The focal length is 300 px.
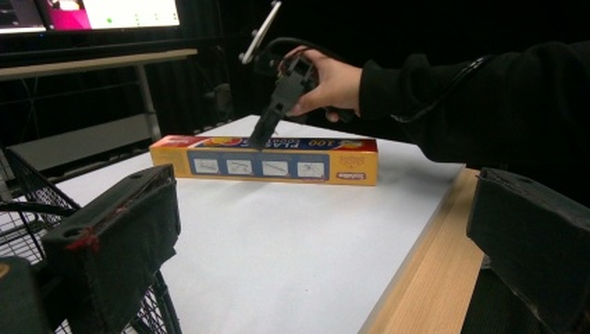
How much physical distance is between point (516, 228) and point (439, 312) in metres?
0.212

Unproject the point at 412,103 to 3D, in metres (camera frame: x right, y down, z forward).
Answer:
(0.132, -0.071, 0.338)

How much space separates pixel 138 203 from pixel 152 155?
0.439 metres

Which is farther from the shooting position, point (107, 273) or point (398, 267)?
point (398, 267)

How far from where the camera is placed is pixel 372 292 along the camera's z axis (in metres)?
0.260

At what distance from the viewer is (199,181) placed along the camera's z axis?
1.524 ft

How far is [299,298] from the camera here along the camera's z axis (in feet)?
0.845

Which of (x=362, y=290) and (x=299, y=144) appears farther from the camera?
(x=299, y=144)

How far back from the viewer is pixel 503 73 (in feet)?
0.980

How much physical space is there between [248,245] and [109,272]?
271 mm

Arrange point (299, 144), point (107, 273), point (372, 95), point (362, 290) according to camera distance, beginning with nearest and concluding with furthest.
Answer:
point (107, 273)
point (362, 290)
point (372, 95)
point (299, 144)

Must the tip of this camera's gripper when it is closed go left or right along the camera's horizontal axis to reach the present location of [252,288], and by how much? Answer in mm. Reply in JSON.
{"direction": "left", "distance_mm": 48}

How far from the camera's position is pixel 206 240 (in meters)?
0.335

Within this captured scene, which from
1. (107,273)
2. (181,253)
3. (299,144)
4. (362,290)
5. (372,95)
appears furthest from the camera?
(299,144)

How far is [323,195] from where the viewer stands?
412mm

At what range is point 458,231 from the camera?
1.121 ft

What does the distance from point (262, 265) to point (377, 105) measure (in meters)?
0.225

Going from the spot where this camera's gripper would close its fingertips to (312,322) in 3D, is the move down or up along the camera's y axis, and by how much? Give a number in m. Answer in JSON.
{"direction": "down", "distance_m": 0.115}

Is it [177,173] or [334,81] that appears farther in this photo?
[177,173]

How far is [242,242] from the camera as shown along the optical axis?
12.91 inches

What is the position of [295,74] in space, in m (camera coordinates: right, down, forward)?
(0.001, -0.114, 0.369)

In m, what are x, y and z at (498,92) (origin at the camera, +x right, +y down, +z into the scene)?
(0.203, -0.075, 0.299)

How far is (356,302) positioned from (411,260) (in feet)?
0.290

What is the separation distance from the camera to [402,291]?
0.272 m

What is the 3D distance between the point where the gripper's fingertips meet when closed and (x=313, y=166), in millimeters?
315

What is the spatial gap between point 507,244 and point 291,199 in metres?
0.333

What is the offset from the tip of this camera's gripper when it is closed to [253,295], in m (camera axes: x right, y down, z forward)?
(-0.046, 0.104, 0.149)
